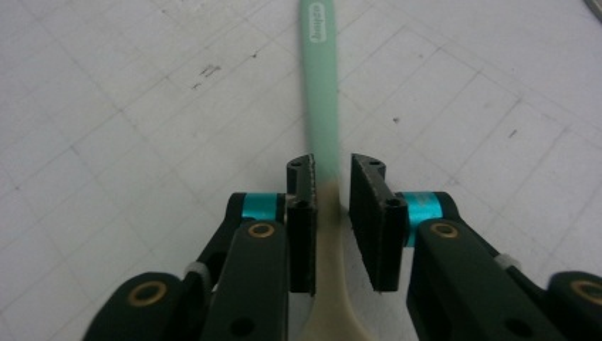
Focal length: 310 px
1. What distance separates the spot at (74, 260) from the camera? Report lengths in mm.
106 mm
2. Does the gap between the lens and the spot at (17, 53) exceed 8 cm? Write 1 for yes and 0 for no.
1
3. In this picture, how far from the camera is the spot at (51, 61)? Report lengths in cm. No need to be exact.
14 cm
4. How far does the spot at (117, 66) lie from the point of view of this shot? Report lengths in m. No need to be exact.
0.14 m
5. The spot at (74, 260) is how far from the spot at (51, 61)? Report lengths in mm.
97 mm
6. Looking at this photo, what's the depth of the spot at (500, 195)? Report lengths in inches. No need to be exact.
4 in
